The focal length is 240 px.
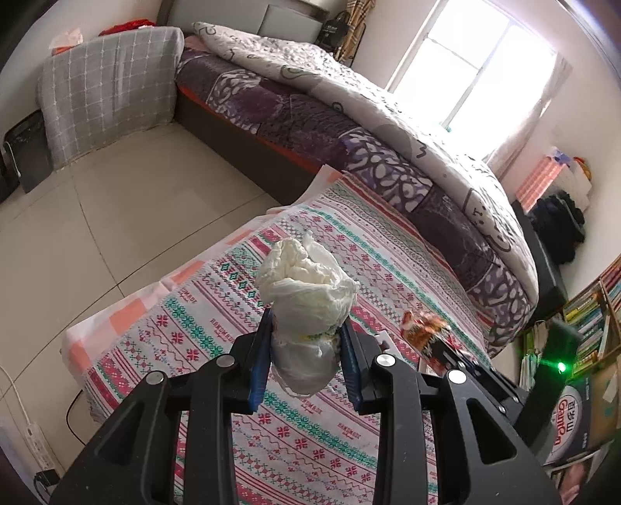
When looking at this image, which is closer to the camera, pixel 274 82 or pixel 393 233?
pixel 393 233

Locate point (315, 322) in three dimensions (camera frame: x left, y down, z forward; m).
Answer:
(-0.004, 0.026, 0.092)

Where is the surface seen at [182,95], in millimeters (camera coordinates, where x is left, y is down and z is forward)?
(570, -747, 804)

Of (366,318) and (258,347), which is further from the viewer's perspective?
(366,318)

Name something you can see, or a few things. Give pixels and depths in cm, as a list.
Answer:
- white wad [307, 288]: 9.0 cm

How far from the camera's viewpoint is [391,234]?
519mm

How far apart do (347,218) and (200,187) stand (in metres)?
0.572

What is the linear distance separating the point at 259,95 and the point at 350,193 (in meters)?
0.459

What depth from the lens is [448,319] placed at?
42.3cm

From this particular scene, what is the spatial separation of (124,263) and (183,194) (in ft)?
1.067

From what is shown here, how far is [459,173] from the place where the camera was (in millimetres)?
571

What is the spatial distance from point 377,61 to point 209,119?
2208 mm

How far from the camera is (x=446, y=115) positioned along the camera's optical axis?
6.084ft

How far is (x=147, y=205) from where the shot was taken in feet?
2.132

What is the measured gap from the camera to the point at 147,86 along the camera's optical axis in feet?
2.172

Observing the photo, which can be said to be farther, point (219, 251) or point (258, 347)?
point (219, 251)

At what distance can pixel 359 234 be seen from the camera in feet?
1.523

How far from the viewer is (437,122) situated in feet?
6.455
